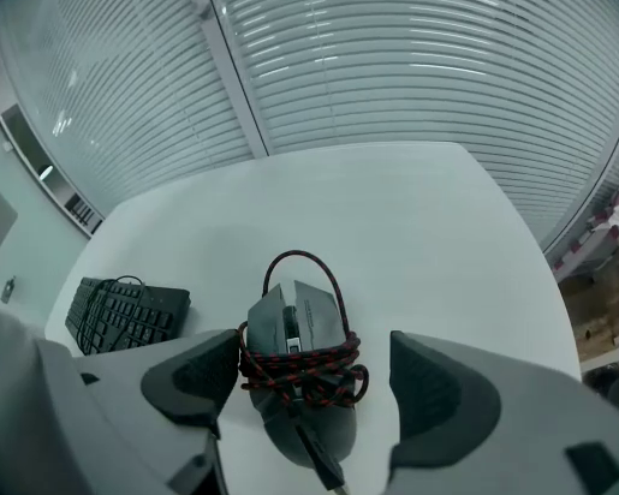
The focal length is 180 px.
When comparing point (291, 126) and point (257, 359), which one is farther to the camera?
point (291, 126)

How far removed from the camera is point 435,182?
0.21 m

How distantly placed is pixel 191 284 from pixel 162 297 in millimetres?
41

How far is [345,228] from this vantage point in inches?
7.78

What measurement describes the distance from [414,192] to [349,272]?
0.14 meters

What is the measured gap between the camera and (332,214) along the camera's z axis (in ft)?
0.70

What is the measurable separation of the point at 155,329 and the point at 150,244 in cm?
21.9

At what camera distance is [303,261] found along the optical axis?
18.5 centimetres

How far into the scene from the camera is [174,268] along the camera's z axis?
22.2cm

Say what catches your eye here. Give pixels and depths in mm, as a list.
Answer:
- white table [429, 222]: 177 mm
- grey mouse [298, 381]: 80 mm

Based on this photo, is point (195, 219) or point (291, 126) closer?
point (195, 219)

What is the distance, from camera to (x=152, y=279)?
22.0 centimetres

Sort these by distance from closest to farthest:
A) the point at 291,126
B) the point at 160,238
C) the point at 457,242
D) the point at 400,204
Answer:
the point at 457,242
the point at 400,204
the point at 160,238
the point at 291,126

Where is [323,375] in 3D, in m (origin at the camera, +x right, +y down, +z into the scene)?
(0.007, 0.066, 0.083)

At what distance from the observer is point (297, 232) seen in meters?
0.21

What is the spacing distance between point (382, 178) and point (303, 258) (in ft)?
0.53

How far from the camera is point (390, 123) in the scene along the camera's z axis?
287mm

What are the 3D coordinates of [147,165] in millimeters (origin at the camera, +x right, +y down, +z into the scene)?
(-502, -250, 414)
